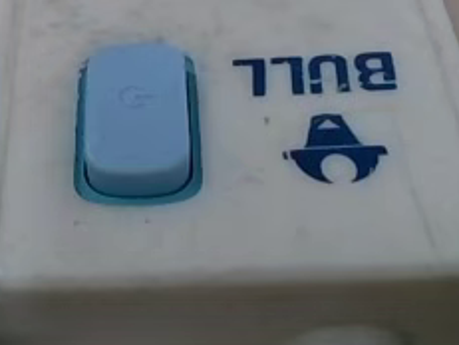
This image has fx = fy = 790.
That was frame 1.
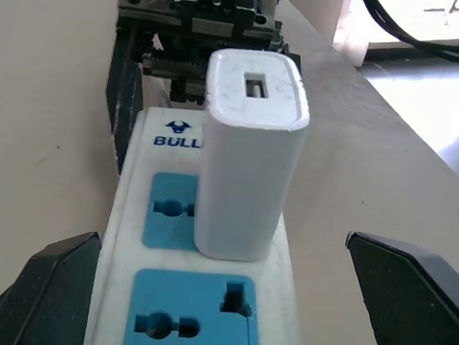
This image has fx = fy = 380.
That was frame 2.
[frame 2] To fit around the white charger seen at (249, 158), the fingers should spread 0.024m.
